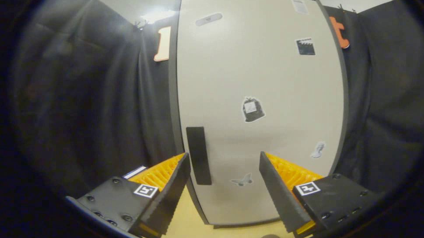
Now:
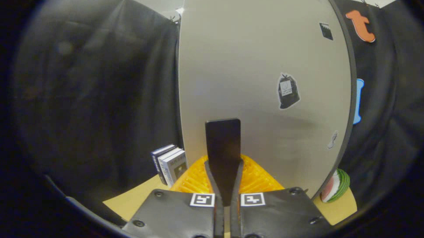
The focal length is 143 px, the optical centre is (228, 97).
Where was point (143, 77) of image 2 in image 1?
[104, 89]
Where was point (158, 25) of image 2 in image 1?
[121, 31]
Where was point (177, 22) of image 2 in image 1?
[142, 28]
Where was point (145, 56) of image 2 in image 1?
[106, 65]
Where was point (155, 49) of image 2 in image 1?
[117, 57]
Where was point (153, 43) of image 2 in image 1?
[115, 50]
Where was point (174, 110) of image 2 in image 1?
[138, 125]
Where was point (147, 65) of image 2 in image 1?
[108, 75]
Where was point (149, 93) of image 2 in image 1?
[111, 107]
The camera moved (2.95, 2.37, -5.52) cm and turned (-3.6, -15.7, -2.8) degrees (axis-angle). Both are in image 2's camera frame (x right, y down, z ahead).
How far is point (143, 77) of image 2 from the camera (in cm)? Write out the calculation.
Match in image 1: (104, 89)
Lens distortion: too large to triangulate
Depth by eye ≈ 76.0 cm
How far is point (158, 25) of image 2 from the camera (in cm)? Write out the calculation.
Match in image 1: (121, 31)
Lens distortion: too large to triangulate
Depth by eye ≈ 83.6 cm
